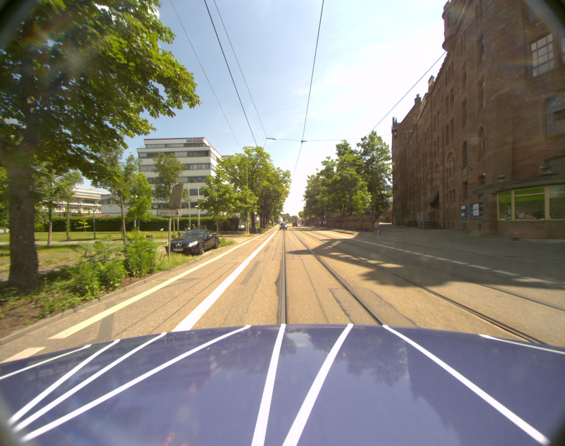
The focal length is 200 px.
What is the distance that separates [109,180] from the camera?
5.32m

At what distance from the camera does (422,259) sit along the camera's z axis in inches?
326

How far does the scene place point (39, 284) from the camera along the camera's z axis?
4337 mm

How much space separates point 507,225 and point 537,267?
6.23 metres

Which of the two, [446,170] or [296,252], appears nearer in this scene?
[296,252]

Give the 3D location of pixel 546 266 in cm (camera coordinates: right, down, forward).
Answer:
(897, 139, 677)

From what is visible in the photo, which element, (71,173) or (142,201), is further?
(142,201)

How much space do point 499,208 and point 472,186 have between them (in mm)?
5710

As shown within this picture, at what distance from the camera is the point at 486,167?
1467cm

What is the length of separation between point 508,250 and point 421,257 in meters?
4.76

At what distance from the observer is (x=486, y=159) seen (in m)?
15.1

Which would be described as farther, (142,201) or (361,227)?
(142,201)

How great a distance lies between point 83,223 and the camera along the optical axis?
36.7 m

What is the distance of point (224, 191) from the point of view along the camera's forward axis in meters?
16.2

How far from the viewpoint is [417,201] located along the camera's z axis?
38.0m

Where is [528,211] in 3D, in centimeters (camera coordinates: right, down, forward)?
(1502, -86, 1218)

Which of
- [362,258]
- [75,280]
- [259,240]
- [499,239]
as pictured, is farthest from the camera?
[259,240]

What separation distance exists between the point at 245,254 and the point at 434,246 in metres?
11.3

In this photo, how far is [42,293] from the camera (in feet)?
12.9

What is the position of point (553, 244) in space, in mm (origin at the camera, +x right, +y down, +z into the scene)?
(13011, 903, 9571)

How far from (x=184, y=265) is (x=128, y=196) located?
67.5 ft

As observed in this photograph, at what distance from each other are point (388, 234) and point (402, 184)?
32.7 metres

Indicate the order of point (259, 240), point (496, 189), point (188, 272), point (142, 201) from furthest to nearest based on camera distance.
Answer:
point (142, 201) > point (259, 240) > point (496, 189) > point (188, 272)
